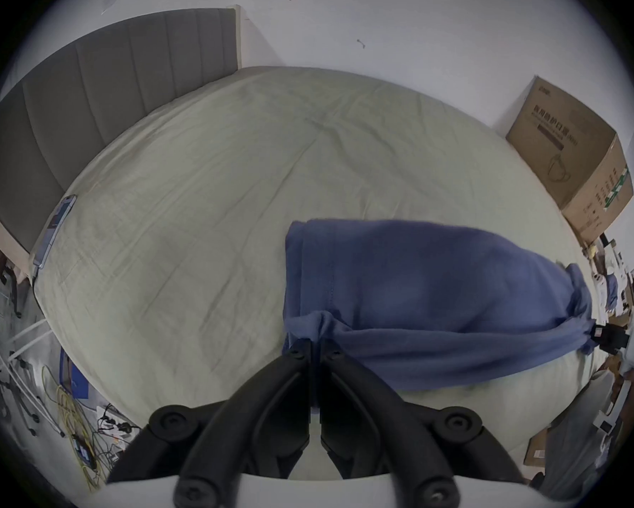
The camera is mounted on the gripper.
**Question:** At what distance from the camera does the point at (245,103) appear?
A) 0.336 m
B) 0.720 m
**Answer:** A

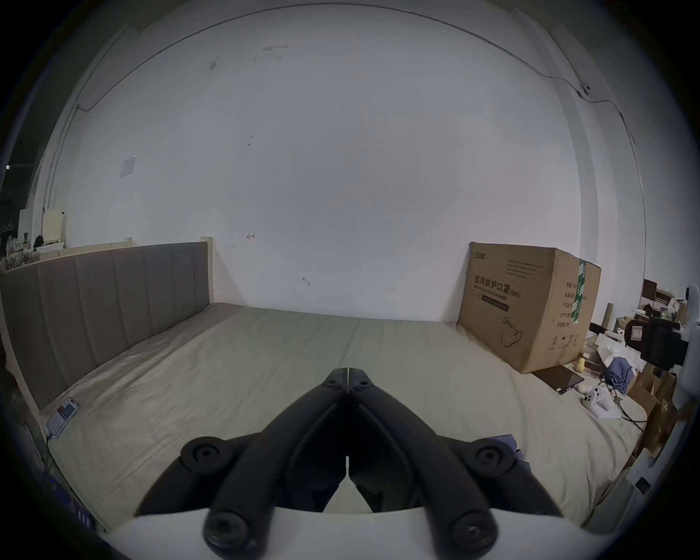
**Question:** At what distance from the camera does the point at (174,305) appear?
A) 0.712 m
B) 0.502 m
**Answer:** A

